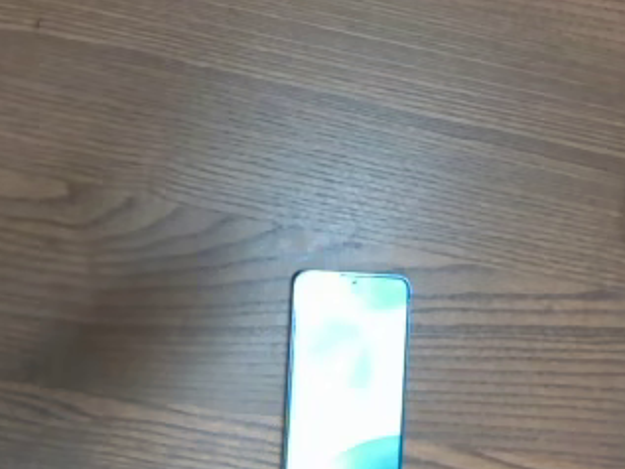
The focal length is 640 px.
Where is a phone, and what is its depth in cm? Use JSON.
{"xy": [351, 306], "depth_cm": 40.4}
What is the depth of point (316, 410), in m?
0.397
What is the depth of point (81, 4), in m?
0.395
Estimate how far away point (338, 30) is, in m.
0.421
